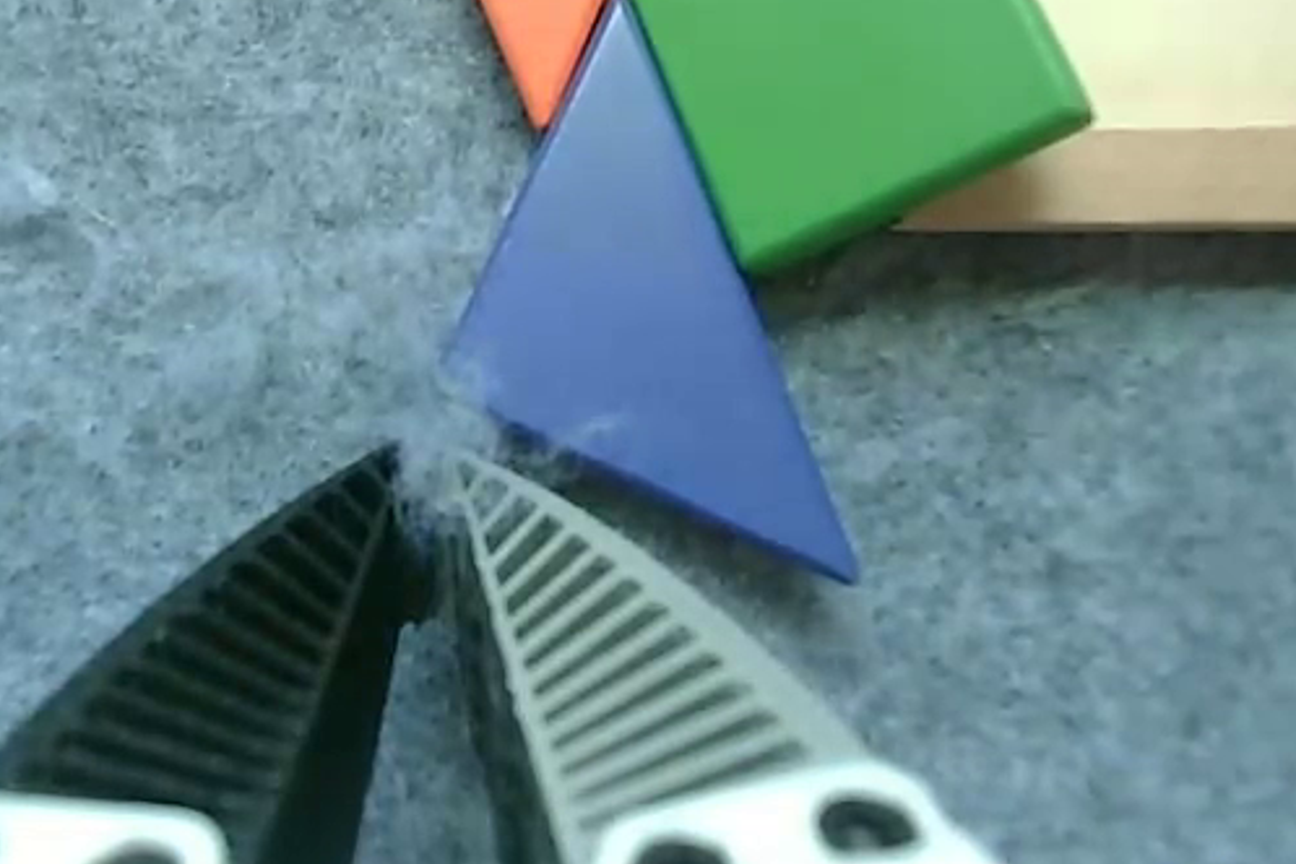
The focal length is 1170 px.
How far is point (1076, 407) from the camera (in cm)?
12.7
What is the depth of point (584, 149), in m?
0.123
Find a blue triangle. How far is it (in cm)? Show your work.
Pixel: (646, 324)
Edges: (474, 396), (746, 283)
Size in the image = √((746 - 474)² + (396 - 283)²) = 295 px
Real size ≈ 3.0 cm
Depth = focal length · real size / size in the image = 1170 · 3.0 / 295 = 11.9 cm
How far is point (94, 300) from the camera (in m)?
0.136
